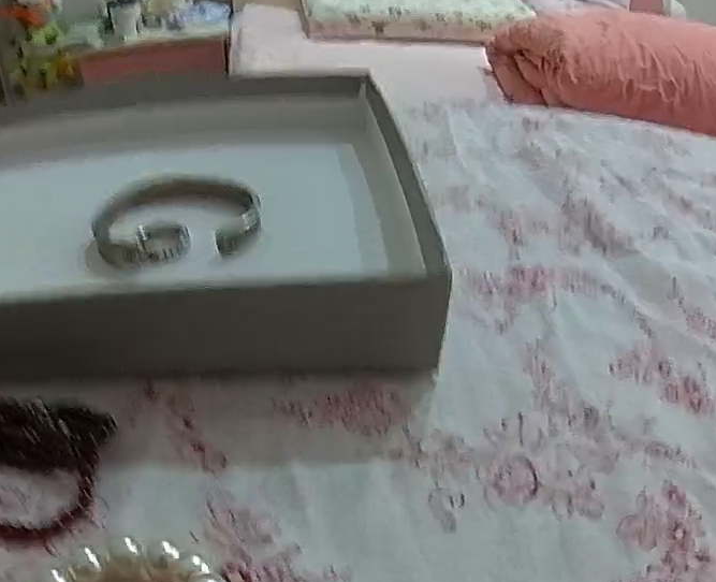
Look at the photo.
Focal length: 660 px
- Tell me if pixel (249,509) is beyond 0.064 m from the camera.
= Yes
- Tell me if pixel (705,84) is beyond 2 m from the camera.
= No
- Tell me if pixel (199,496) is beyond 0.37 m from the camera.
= No
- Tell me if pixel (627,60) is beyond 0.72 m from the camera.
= Yes
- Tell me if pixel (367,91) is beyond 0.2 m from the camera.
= Yes
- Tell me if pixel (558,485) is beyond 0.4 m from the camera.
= No
